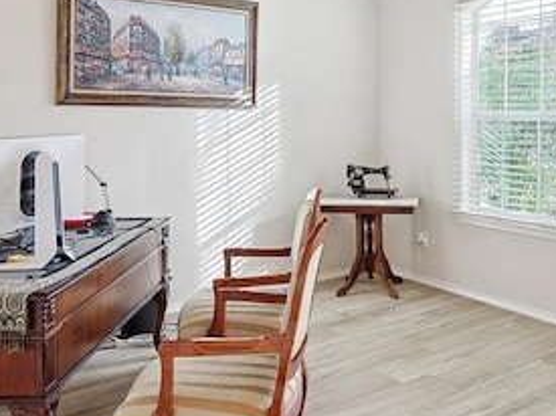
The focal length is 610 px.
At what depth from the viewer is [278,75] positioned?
4666 mm

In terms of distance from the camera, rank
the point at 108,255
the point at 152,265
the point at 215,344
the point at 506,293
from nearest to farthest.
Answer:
1. the point at 215,344
2. the point at 108,255
3. the point at 152,265
4. the point at 506,293

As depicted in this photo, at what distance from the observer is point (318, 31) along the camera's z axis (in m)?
4.80

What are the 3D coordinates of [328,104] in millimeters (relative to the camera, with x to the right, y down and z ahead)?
(426, -867, 4946)

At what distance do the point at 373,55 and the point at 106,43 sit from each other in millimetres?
2280

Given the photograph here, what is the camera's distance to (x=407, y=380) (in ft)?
10.6

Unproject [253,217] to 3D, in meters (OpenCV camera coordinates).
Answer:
(-0.17, 0.05, 4.69)

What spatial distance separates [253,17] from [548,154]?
7.63 feet

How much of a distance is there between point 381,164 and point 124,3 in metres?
2.50

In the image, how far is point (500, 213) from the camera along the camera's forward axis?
4267 mm

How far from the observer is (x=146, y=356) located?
12.2 ft

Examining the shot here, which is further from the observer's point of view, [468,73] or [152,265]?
[468,73]

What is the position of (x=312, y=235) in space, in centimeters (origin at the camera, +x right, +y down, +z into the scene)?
(12, 9, 210)

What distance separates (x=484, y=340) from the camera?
12.2ft

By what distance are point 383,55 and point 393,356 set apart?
2.66 metres

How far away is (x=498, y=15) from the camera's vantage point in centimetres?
409

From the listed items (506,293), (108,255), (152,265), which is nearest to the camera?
(108,255)

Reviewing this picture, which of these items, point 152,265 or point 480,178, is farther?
point 480,178

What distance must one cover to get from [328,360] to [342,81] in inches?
95.0

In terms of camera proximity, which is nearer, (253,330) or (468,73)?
(253,330)

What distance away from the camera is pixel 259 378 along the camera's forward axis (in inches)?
88.9

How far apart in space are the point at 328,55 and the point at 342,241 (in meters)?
1.56

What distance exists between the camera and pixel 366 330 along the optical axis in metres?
3.97
